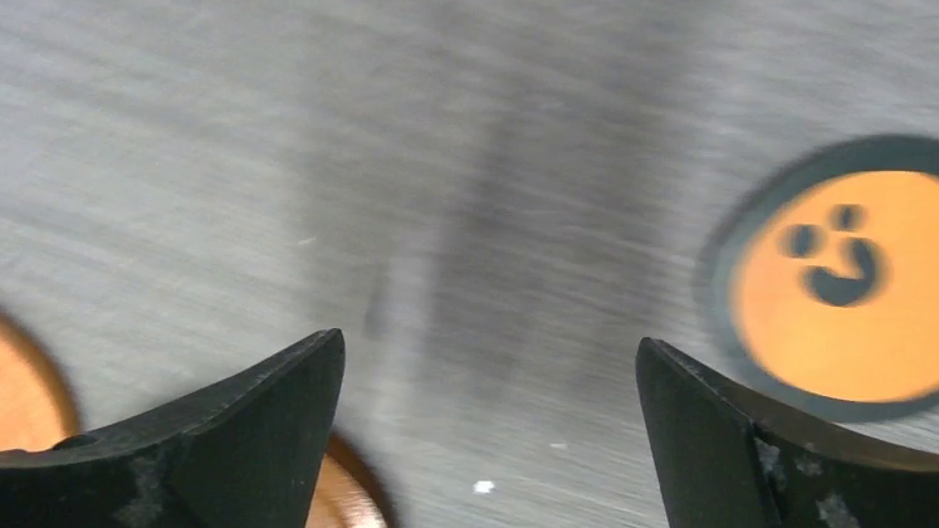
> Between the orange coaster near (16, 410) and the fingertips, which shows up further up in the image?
In the image, the fingertips appear further up.
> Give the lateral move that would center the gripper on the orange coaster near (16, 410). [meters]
0.151 meters left to line up with the orange coaster near (16, 410).
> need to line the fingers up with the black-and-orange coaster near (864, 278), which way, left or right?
Easy: right.
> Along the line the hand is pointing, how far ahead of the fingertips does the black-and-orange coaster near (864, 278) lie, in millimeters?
Something like 15 millimeters.
